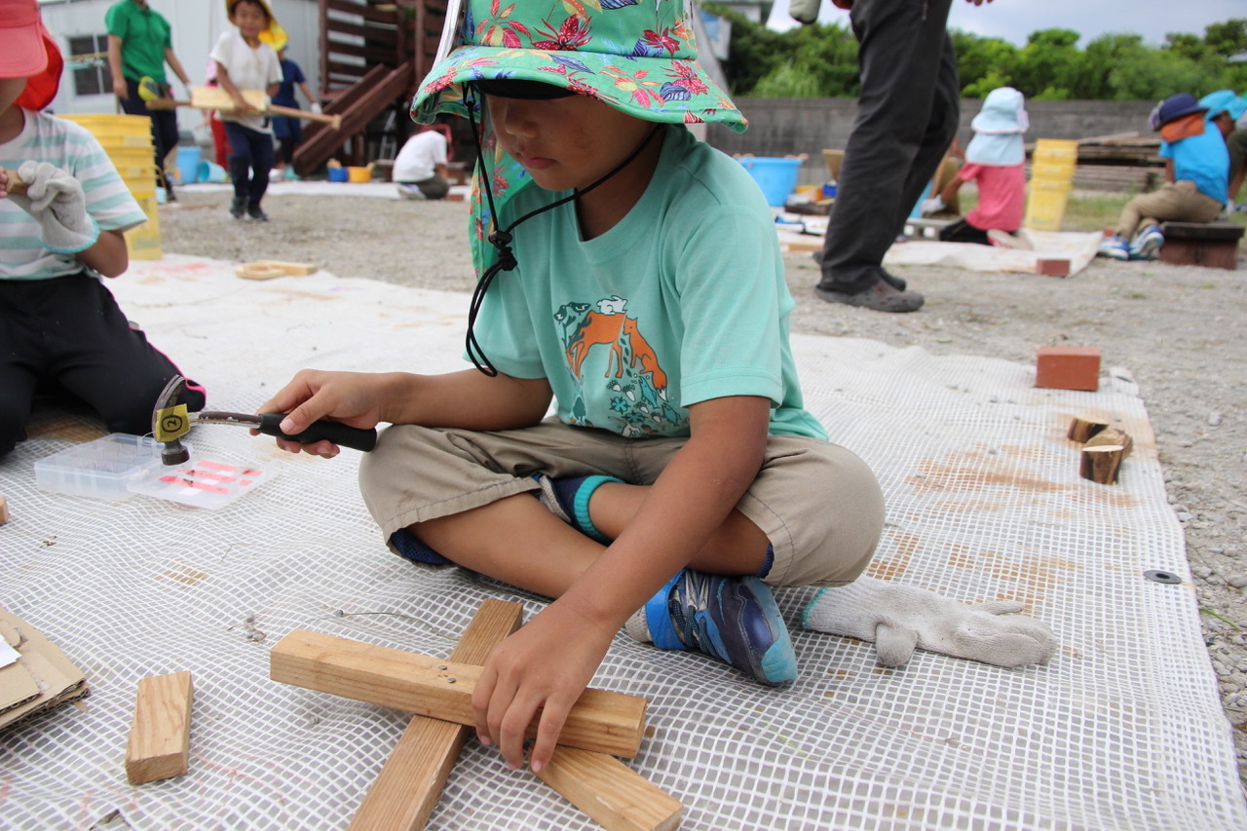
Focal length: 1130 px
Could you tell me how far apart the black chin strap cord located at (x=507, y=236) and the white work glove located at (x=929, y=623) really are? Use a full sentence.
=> The distance from the black chin strap cord located at (x=507, y=236) to the white work glove located at (x=929, y=623) is 0.458 m.
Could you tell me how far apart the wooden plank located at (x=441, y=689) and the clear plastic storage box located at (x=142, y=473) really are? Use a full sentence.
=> The distance from the wooden plank located at (x=441, y=689) to the clear plastic storage box located at (x=142, y=473) is 0.549 m.
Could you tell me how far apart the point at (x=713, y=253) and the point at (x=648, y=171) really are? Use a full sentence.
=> The distance from the point at (x=713, y=253) to the point at (x=648, y=171) is 0.120 m.
